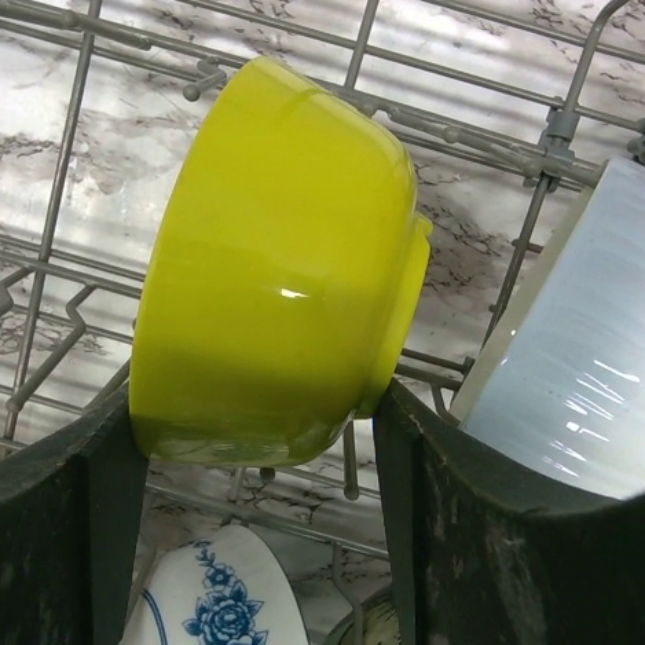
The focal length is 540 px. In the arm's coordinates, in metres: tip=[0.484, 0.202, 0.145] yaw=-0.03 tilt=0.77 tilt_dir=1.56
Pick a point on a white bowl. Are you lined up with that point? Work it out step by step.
White bowl: pixel (219, 590)
Spot straight below the gripper: (270, 389)
Error right in the picture ~ -0.023 m
Error up in the picture ~ -0.082 m
Picture right, in the arm's axes = (cos(yaw), sin(yaw)) = (cos(-0.03), sin(-0.03)) = (1.000, -0.030)
Picture up, in the arm's axes = (-sin(yaw), cos(yaw)) = (0.030, 1.000)
Move = error right * picture right + error up * picture up = -0.023 * (1.000, -0.030) + (-0.082) * (0.030, 1.000) = (-0.025, -0.081) m
Target = tip + move = (0.484, 0.202) + (-0.025, -0.081) = (0.459, 0.121) m
Length of the move = sqrt((-0.025)**2 + (-0.081)**2) = 0.085 m
Lined up (within 0.02 m)? 0.085 >= 0.02, so no
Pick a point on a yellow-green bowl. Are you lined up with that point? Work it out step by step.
Yellow-green bowl: pixel (289, 260)
Spot straight below the gripper: (270, 389)
Error right in the picture ~ 0.007 m
Error up in the picture ~ 0.035 m
Picture right, in the arm's axes = (cos(yaw), sin(yaw)) = (cos(-0.03), sin(-0.03)) = (1.000, -0.030)
Picture up, in the arm's axes = (-sin(yaw), cos(yaw)) = (0.030, 1.000)
Move = error right * picture right + error up * picture up = 0.007 * (1.000, -0.030) + 0.035 * (0.030, 1.000) = (0.008, 0.035) m
Target = tip + move = (0.484, 0.202) + (0.008, 0.035) = (0.492, 0.237) m
Length of the move = sqrt(0.008**2 + 0.035**2) = 0.036 m
Lined up (within 0.02 m)? 0.036 >= 0.02, so no
